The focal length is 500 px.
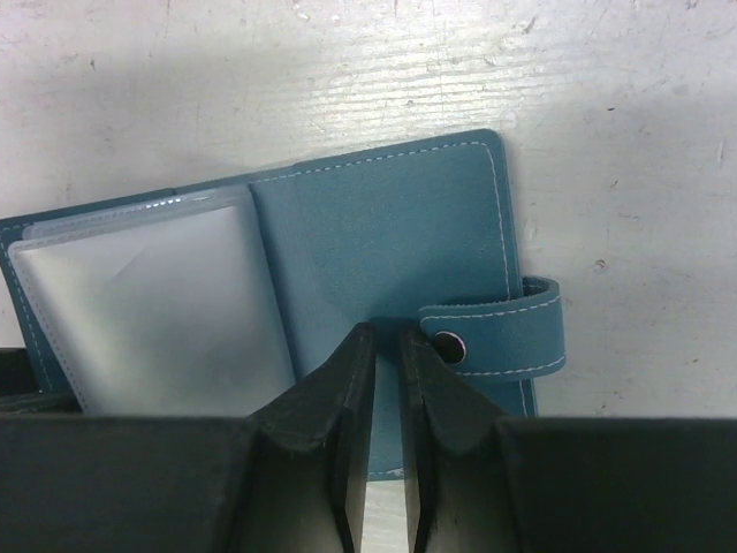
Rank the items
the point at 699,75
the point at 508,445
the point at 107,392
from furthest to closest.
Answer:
the point at 107,392
the point at 699,75
the point at 508,445

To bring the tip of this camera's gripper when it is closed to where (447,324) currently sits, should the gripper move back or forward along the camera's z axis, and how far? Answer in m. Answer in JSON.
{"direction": "back", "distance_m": 0.020}

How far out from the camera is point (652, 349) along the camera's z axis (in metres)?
0.133

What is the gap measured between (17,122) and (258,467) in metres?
0.188

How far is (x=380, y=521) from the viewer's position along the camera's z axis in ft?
0.572

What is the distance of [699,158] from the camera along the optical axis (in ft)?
0.388

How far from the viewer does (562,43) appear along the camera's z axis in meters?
0.121

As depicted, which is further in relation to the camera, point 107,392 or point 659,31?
point 107,392

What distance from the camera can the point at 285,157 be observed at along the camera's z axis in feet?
0.493

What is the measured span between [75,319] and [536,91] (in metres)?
0.131

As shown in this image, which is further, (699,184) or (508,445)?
(699,184)

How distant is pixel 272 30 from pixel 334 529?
12.9cm

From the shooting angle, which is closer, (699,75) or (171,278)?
(699,75)

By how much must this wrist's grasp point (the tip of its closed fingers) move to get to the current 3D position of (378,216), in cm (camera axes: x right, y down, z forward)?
(-0.2, -3.5, -0.8)

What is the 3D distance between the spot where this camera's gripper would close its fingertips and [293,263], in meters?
0.035

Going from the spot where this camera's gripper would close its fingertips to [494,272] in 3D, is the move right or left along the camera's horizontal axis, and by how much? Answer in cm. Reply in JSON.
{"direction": "right", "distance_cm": 3.0}

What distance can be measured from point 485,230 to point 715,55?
0.221 ft

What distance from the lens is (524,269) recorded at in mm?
138

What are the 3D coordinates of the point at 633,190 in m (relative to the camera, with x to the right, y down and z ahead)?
(0.068, -0.022, 0.125)

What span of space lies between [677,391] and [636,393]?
0.42 inches

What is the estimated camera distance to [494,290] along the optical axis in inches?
5.36

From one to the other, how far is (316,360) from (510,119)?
92 mm

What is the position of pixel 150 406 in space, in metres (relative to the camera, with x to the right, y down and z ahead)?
(-0.061, 0.036, 0.142)

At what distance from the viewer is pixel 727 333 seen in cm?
12.6

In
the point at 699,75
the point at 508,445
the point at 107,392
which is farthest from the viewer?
the point at 107,392

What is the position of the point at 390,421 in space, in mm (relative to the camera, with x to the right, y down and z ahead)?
(7, 46, 158)

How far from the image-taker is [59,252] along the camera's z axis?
12.3 centimetres
